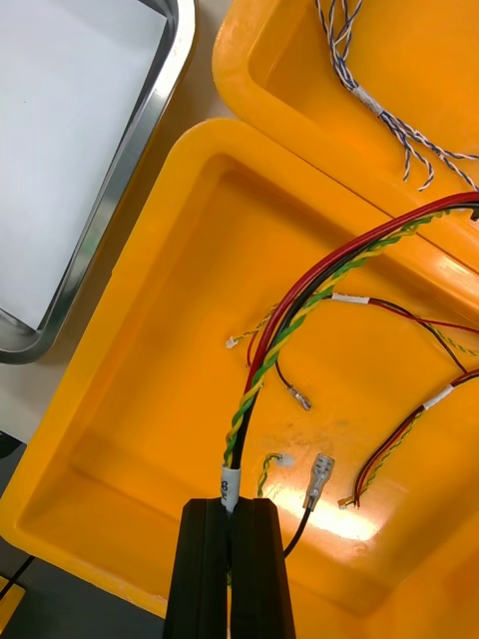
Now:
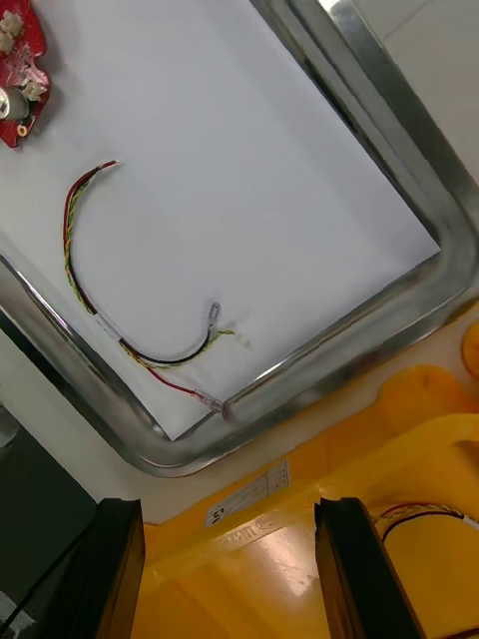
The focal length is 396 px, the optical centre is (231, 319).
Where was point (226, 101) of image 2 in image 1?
out of view
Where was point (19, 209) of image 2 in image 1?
out of view
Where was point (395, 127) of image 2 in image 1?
out of view
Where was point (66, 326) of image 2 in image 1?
out of view
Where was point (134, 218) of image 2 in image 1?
out of view
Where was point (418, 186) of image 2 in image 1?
out of view
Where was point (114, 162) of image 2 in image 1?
out of view
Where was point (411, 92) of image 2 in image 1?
out of view
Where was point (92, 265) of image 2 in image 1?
out of view
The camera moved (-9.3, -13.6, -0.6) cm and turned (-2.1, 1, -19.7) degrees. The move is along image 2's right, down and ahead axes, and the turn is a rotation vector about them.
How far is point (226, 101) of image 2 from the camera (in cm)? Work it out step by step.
In image 1: out of view, so can't triangulate
Depth ≈ 21.1 cm
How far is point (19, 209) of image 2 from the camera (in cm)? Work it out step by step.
In image 1: out of view, so can't triangulate
Depth ≈ 25.0 cm
